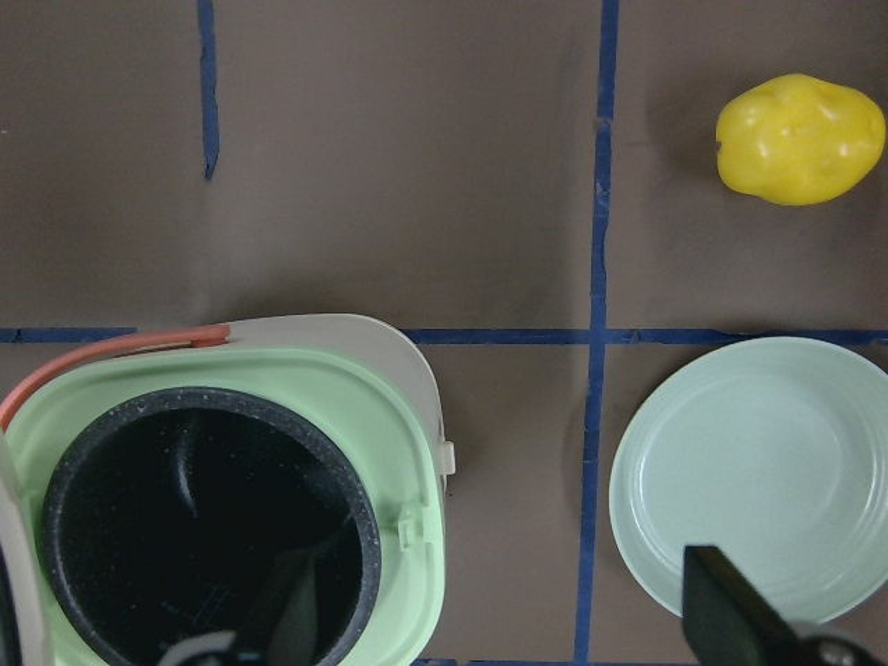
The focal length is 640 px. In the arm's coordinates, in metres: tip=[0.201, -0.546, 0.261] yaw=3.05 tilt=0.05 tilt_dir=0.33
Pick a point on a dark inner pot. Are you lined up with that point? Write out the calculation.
Dark inner pot: pixel (208, 527)
Where the gripper would land: (483, 376)
Gap right in the image ≈ -0.159 m
Gap up in the image ≈ -0.075 m
Image right, in the arm's axes = (cos(yaw), sin(yaw)) = (cos(3.05), sin(3.05)) = (-0.996, 0.091)
Image up, in the arm's axes = (-sin(yaw), cos(yaw)) = (-0.091, -0.996)
Move = gap right × image right + gap up × image up = -0.159 × (-0.996, 0.091) + (-0.075) × (-0.091, -0.996) = (0.165, 0.060) m
Target = tip + move = (0.201, -0.546) + (0.165, 0.060) = (0.366, -0.486) m
Length of the move = √(0.165² + 0.060²) = 0.176 m
Lined up (within 0.02 m)? 0.176 ≥ 0.02, so no
